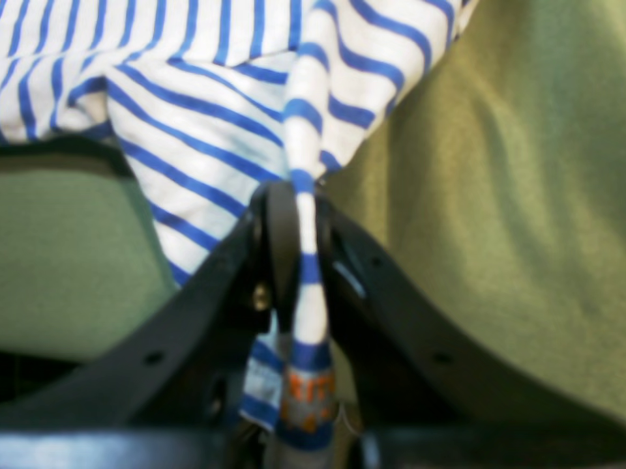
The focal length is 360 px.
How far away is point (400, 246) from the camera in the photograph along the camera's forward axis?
140mm

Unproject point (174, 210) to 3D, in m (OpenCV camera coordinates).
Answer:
(-0.056, -0.010, 0.142)

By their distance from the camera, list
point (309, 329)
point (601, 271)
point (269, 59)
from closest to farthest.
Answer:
point (309, 329)
point (601, 271)
point (269, 59)

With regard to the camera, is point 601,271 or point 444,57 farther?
point 444,57

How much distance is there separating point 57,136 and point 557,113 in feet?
0.742

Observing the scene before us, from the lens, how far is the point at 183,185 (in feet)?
0.470

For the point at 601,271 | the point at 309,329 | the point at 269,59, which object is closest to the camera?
the point at 309,329

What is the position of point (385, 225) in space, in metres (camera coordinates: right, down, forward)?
(0.029, -0.003, 0.142)

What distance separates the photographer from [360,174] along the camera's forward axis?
0.147m

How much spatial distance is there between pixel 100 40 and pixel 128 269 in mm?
118

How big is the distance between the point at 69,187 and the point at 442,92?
6.99 inches

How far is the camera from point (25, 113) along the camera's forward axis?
0.174 meters

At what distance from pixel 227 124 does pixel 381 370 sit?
0.115 meters

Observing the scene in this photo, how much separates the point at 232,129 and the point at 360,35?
0.060 meters

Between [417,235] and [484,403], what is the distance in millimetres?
93

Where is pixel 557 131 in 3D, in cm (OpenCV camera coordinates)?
(9.2, -3.9, 13.7)

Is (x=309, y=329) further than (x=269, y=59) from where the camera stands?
No

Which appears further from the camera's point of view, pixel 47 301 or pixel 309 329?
pixel 47 301

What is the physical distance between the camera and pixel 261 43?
15.2cm

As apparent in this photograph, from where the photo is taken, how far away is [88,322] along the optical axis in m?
0.154

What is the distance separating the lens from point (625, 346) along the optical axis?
12.0 cm

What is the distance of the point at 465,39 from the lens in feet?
0.500

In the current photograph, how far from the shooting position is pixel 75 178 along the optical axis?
171mm
